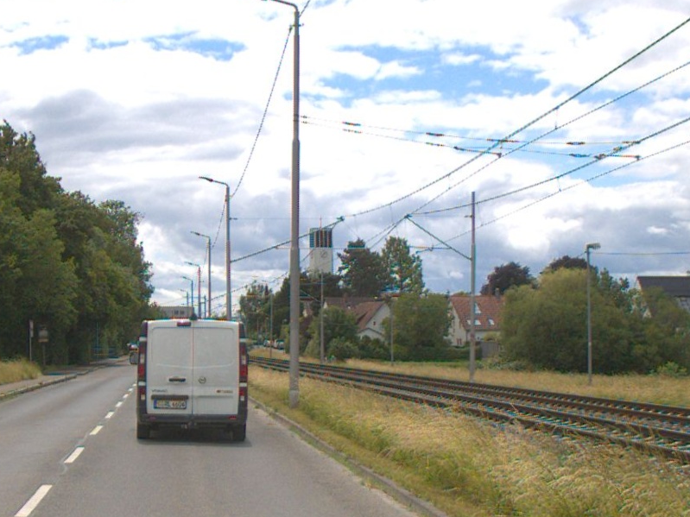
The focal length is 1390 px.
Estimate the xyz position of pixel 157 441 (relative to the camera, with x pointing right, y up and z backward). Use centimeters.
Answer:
(-297, -277, -2191)

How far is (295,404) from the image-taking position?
3198 centimetres

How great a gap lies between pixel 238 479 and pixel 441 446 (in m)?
3.30

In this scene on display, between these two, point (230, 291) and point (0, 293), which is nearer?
point (230, 291)

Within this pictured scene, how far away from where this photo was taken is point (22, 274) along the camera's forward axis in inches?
3058

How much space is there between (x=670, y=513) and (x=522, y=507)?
405cm

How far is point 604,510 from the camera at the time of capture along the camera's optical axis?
9786 millimetres

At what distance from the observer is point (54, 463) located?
18.0 meters

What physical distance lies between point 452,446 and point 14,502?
438 cm

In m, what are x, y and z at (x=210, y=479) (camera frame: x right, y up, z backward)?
(-1.59, -2.49, -16.36)

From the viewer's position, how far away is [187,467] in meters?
17.8

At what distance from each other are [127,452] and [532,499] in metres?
9.06

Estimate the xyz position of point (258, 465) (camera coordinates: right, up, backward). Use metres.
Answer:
(-1.15, -2.63, -18.45)

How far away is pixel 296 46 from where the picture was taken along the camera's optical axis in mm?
32369

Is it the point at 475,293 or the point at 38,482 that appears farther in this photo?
the point at 475,293

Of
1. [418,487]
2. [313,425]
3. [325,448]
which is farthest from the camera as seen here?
[313,425]

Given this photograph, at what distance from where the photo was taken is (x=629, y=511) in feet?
29.2

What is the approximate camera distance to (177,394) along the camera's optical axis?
862 inches

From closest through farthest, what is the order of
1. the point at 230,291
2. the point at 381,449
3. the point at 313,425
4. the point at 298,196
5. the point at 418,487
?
the point at 418,487 < the point at 381,449 < the point at 313,425 < the point at 298,196 < the point at 230,291

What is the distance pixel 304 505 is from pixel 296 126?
19098mm

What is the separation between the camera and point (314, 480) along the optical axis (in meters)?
16.5

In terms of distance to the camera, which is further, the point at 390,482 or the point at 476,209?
the point at 476,209

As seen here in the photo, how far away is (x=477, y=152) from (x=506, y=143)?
0.69 m
